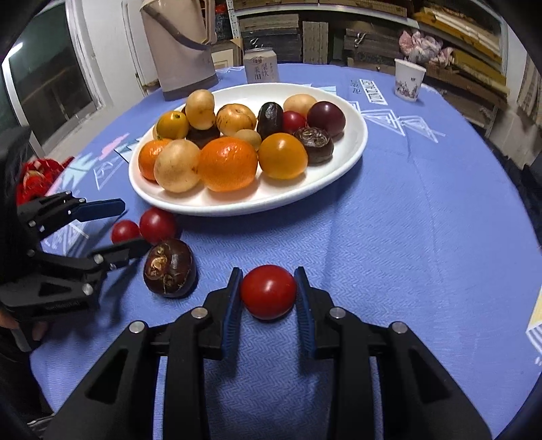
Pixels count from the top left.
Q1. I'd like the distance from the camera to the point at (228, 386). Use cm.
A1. 8.9 cm

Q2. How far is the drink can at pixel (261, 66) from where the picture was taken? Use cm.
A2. 30.6 cm

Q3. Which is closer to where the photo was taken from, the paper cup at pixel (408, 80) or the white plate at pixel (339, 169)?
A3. The white plate

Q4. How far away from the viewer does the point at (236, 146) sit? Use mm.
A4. 142 mm

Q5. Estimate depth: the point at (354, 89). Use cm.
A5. 33.1 cm

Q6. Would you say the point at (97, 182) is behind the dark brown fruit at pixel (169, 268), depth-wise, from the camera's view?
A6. Yep

